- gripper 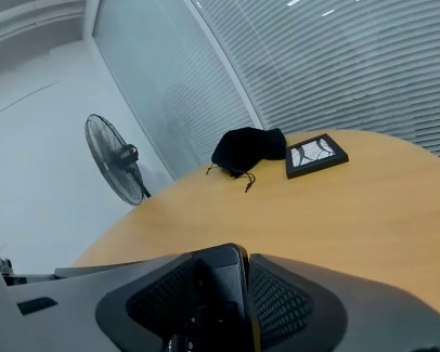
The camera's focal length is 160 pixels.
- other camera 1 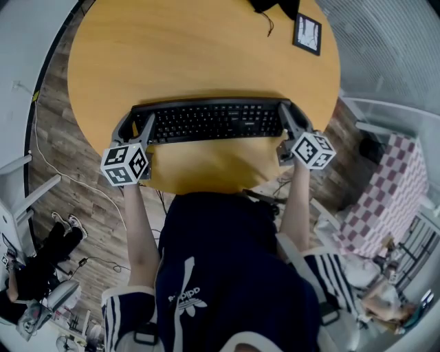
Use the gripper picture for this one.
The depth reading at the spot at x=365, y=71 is 32 centimeters.
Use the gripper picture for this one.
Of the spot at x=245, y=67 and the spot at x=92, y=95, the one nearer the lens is the spot at x=245, y=67.
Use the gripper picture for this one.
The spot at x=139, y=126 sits 125 centimeters from the camera.
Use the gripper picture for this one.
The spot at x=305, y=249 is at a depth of 16 centimeters.
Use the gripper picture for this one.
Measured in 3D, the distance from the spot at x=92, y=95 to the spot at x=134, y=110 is 39 centimeters.
